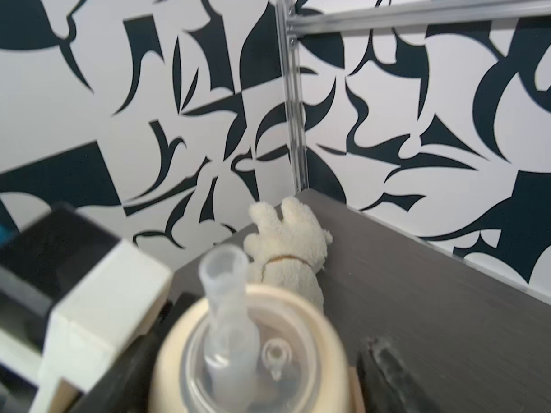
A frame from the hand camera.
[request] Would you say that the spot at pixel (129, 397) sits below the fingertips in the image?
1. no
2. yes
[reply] 2. yes
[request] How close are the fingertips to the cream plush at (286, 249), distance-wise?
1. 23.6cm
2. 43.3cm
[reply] 2. 43.3cm
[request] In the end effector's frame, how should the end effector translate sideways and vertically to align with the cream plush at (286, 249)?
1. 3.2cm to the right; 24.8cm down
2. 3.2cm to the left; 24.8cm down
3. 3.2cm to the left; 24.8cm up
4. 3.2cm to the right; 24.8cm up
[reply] 1. 3.2cm to the right; 24.8cm down
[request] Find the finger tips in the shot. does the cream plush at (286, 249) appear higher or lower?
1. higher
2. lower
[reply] 1. higher
